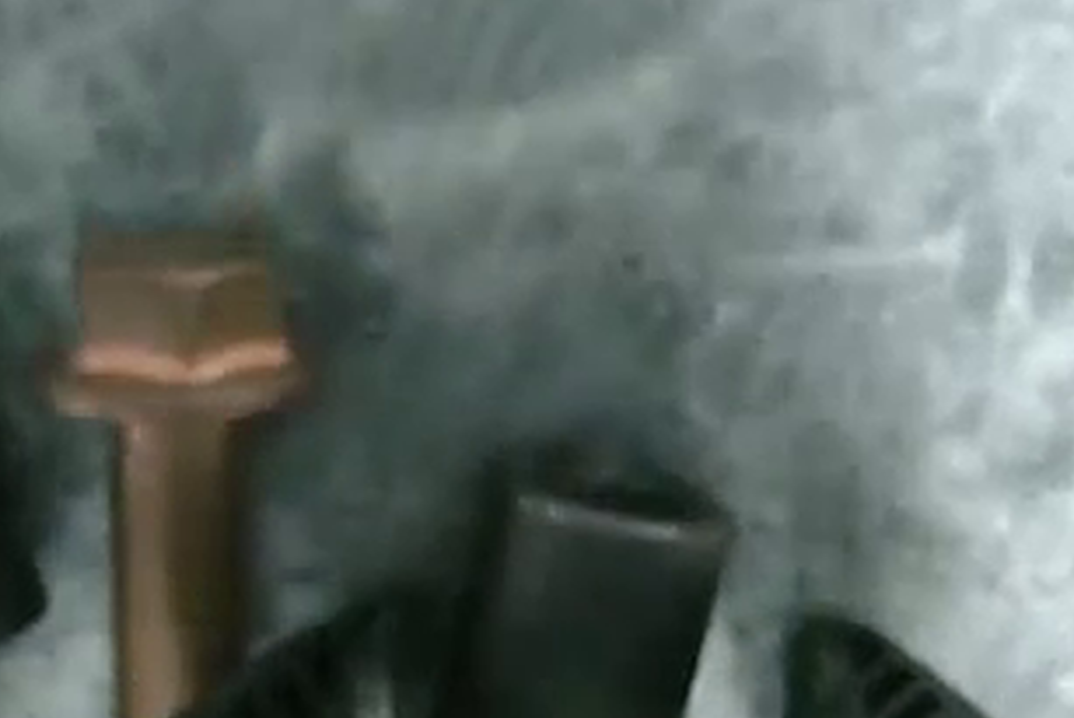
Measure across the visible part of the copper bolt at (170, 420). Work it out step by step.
Actual span: about 3.3 cm
Edge pixels: (115, 706), (207, 235)
Span in the image = sqrt((207 - 115)^2 + (706 - 235)^2) = 480 px
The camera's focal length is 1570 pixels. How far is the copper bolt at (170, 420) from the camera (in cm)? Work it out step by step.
Distance from the camera = focal length * actual span / span in the image = 1570 * 3.3 / 480 = 10.8 cm
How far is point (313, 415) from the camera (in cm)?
11.2
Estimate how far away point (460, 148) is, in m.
0.109
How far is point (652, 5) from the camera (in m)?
0.107
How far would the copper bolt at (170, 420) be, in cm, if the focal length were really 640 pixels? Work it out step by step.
Distance from the camera = focal length * actual span / span in the image = 640 * 3.3 / 480 = 4.4 cm
